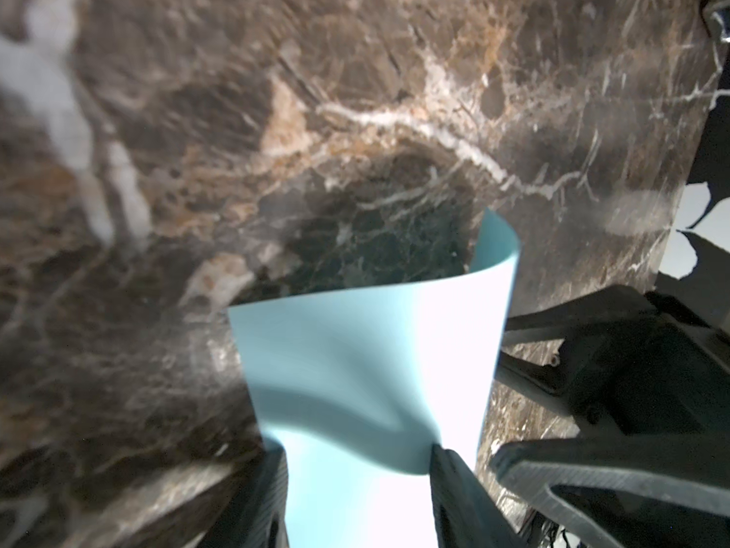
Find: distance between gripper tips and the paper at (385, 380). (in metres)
0.024 m.
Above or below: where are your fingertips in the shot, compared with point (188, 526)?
Above.
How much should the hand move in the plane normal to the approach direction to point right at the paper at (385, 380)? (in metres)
Right by 0.008 m, up by 0.021 m.
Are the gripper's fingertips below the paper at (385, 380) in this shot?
Yes.
